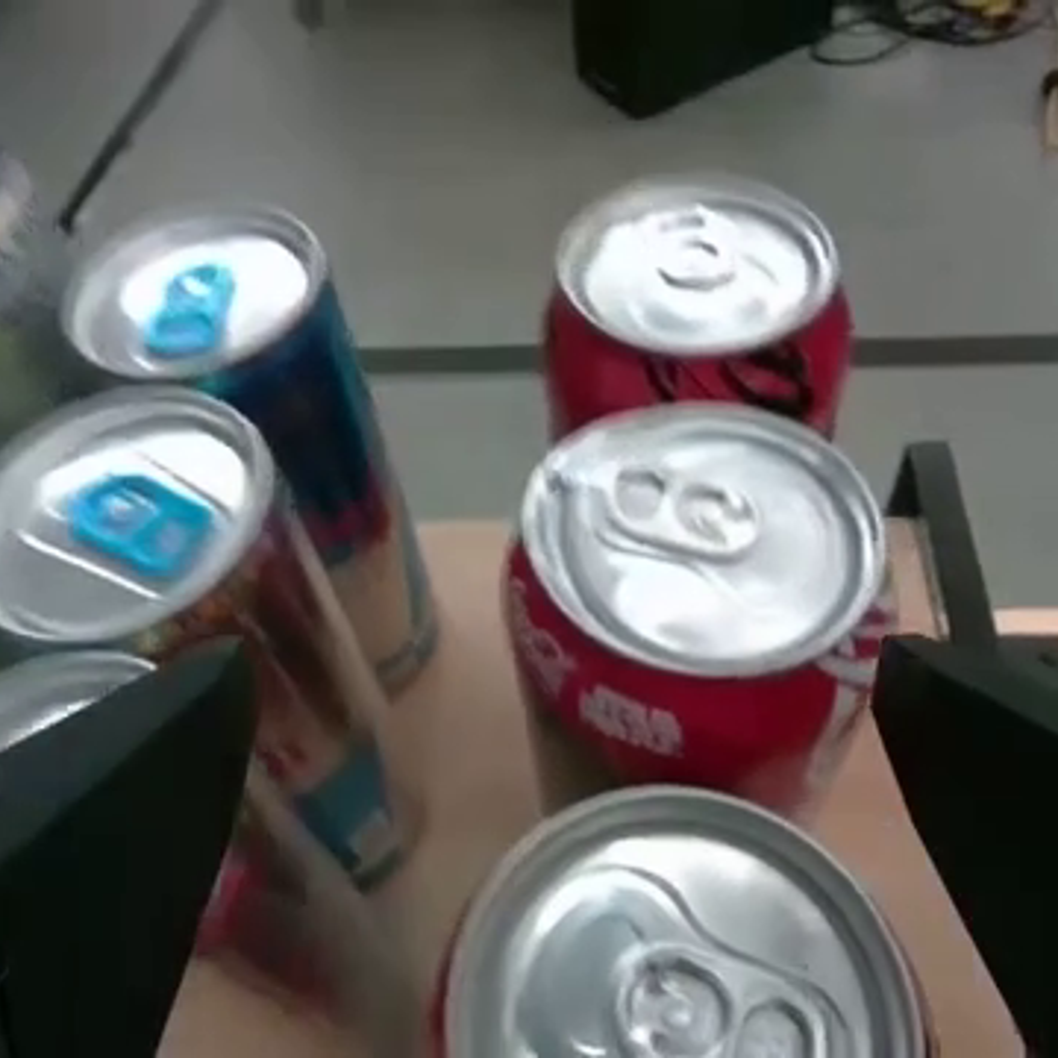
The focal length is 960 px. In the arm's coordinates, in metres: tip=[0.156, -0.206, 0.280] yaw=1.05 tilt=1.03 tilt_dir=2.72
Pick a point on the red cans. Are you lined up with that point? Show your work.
Red cans: pixel (695, 559)
Spot straight below the gripper: (608, 786)
Gap right in the picture ≈ 0.016 m
Gap up in the picture ≈ 0.030 m
Picture right, in the arm's axes = (cos(yaw), sin(yaw)) = (cos(1.05), sin(1.05)) = (0.498, 0.867)
Picture up, in the arm's axes = (-sin(yaw), cos(yaw)) = (-0.867, 0.498)
Move = gap right × picture right + gap up × picture up = 0.016 × (0.498, 0.867) + 0.030 × (-0.867, 0.498) = (-0.018, 0.029) m
Goal = tip + move = (0.156, -0.206) + (-0.018, 0.029) = (0.138, -0.177) m
Distance to move = √((-0.018)² + 0.029²) = 0.034 m
Lined up (within 0.02 m)? 0.034 ≥ 0.02, so no
